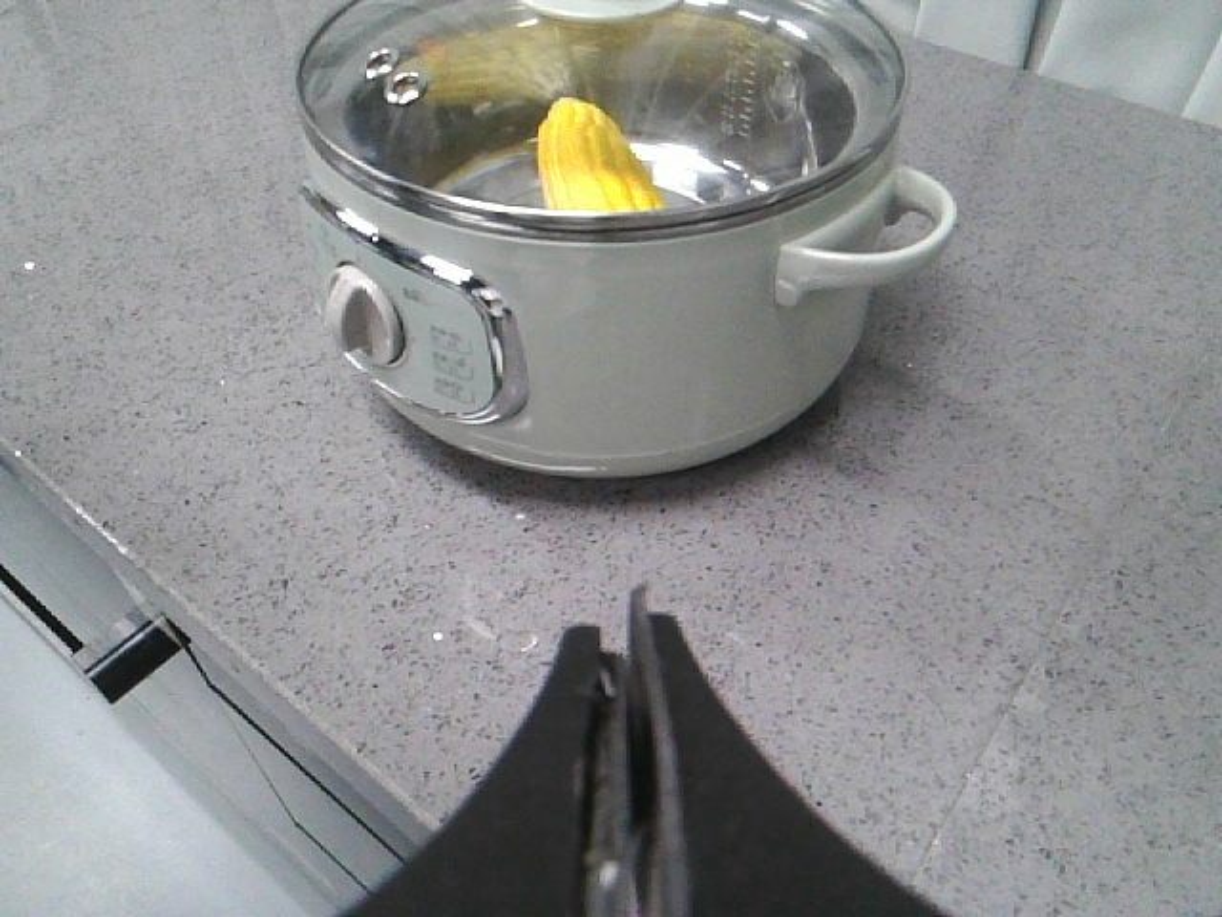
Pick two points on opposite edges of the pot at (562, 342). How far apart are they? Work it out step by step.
True size ≈ 23.0 cm
Opposite edges: (312, 237), (948, 237)
Size in pixels = 948 - 312 = 636 px
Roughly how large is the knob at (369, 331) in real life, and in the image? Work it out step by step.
True size ≈ 3.9 cm
Opposite edges: (334, 271), (388, 364)
Size in pixels = √((388 - 334)² + (364 - 271)²) = 108 px
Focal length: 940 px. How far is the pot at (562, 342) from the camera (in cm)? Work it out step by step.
Depth = focal length × true size / size in pixels = 940 × 23.0 / 636 = 34.0 cm
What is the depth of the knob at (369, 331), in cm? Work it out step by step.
Depth = focal length × true size / size in pixels = 940 × 3.9 / 108 = 33.9 cm
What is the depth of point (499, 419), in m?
0.352
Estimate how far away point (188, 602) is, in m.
0.365
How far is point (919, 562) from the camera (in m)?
0.376
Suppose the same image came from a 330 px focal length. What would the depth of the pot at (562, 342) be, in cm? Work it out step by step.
Depth = focal length × true size / size in pixels = 330 × 23.0 / 636 = 11.9 cm
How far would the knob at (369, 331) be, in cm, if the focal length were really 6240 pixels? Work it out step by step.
Depth = focal length × true size / size in pixels = 6240 × 3.9 / 108 = 225.3 cm
